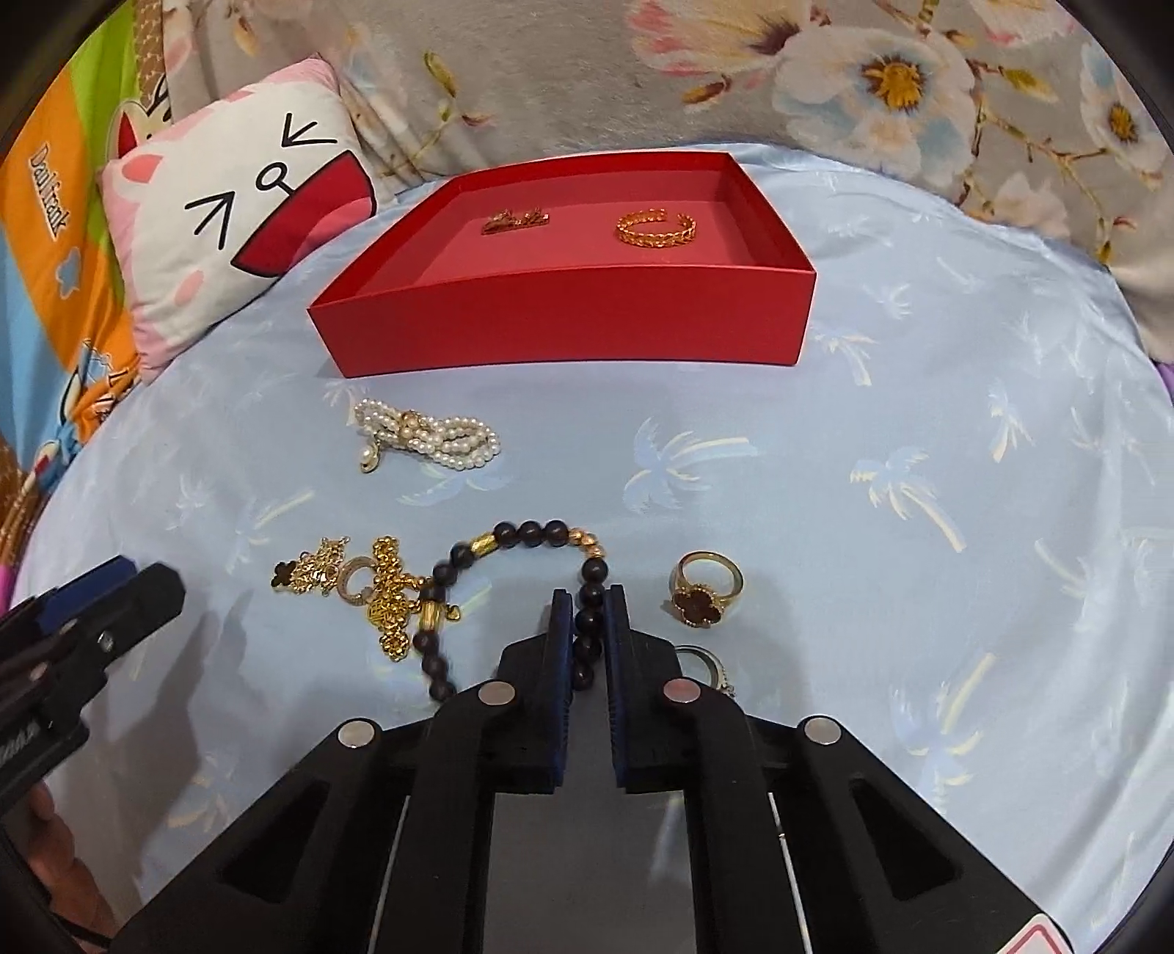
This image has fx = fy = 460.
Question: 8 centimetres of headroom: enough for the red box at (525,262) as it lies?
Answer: Yes

